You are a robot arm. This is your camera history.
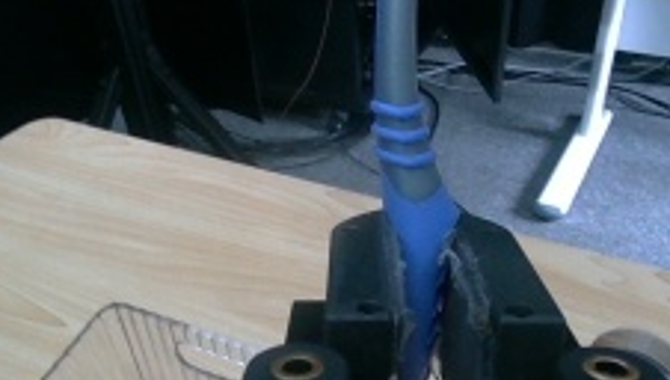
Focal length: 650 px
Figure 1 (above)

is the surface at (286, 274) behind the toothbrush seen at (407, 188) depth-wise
yep
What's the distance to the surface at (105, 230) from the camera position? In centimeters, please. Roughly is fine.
47
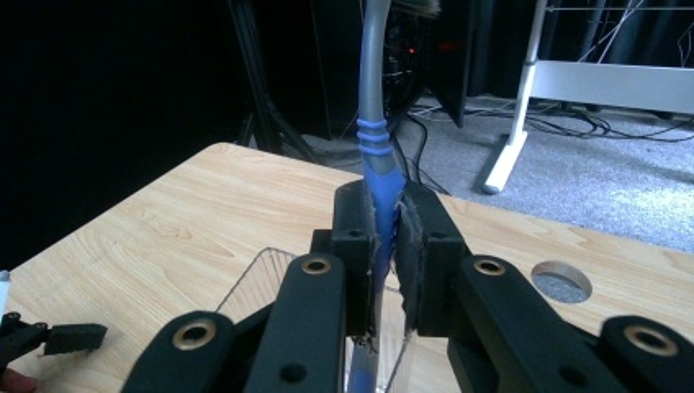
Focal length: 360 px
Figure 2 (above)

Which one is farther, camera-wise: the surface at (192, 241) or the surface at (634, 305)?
surface at (192, 241)
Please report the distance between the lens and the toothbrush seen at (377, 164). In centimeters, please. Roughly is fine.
10
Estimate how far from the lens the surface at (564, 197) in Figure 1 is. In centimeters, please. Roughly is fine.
142
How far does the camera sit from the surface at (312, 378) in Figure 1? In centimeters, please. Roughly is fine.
7
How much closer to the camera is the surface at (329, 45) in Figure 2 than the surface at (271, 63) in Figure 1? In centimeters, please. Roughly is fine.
23
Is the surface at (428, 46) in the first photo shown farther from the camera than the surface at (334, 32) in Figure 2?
yep
